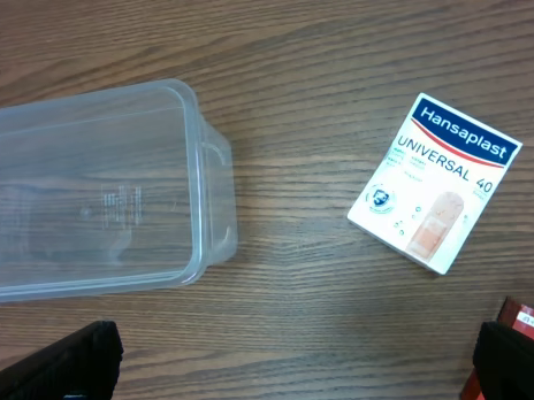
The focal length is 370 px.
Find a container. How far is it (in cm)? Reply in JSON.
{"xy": [82, 184], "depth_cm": 35.9}
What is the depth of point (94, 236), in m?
0.35
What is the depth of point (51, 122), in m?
0.28
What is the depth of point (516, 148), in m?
0.25
